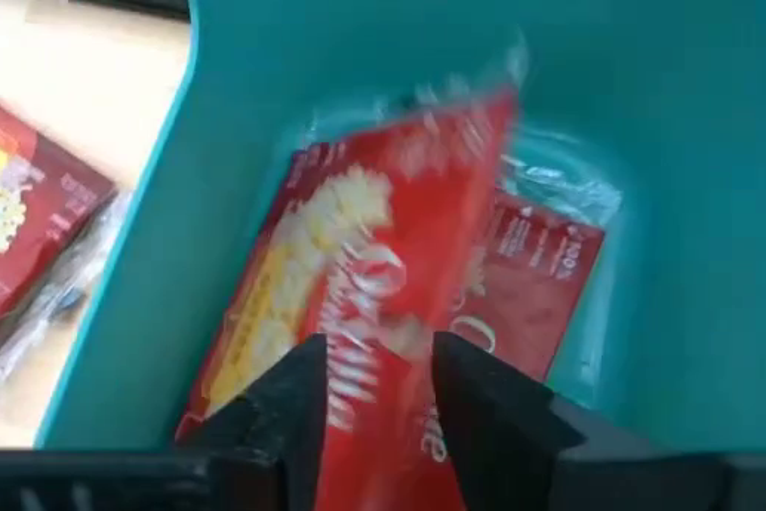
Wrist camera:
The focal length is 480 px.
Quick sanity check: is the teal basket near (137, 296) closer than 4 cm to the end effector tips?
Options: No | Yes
No
